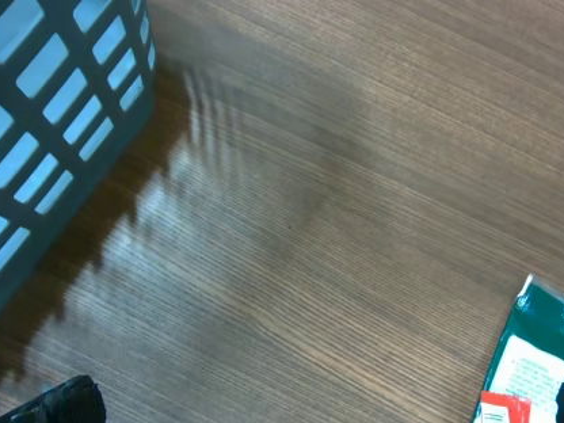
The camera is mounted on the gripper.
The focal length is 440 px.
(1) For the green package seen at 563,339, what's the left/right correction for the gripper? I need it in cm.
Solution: right: 15.4
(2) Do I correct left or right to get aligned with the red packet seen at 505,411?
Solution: right
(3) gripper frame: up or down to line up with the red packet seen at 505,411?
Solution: down
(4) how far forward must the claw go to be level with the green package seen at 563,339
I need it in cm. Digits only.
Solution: 16.5
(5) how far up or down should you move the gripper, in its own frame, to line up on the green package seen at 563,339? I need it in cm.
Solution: down: 11.3
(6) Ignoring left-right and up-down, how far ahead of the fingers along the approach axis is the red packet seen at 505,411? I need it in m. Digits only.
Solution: 0.131
